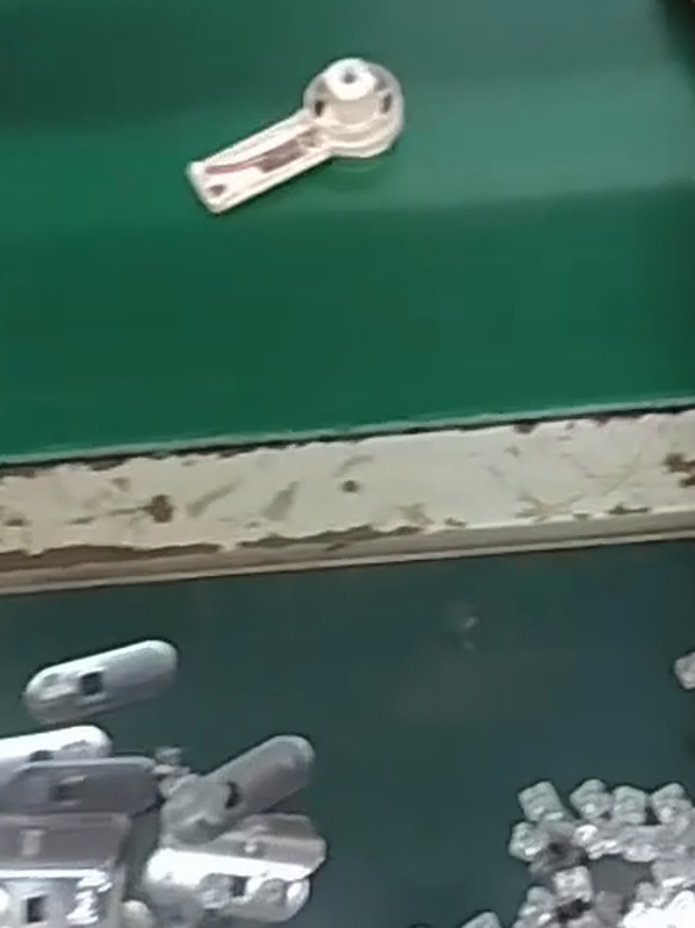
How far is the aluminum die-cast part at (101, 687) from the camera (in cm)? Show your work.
Edge pixels: (24, 705), (178, 663)
Actual span ~ 5.5 cm
Span in pixels = sqrt((178 - 24)**2 + (705 - 663)**2) = 160 px
Focal length ~ 1060 px
Depth = focal length * actual span / span in pixels = 1060 * 5.5 / 160 = 36.4 cm
